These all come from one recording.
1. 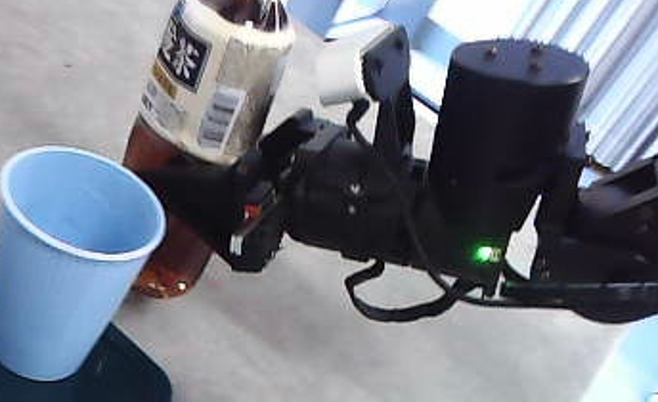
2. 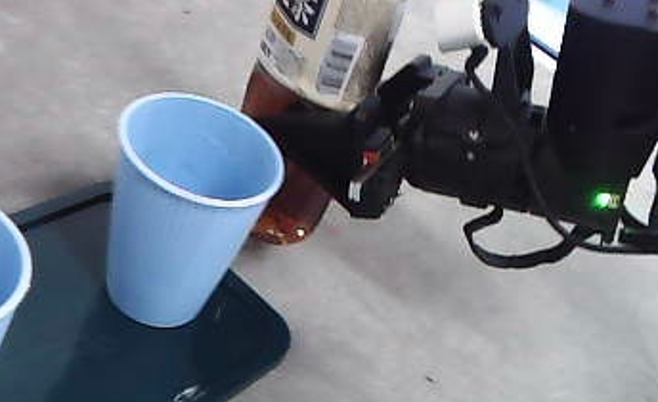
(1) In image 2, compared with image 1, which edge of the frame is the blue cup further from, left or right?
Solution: left
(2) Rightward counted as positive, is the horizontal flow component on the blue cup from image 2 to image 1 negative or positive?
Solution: negative
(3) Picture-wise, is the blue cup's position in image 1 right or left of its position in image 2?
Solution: left
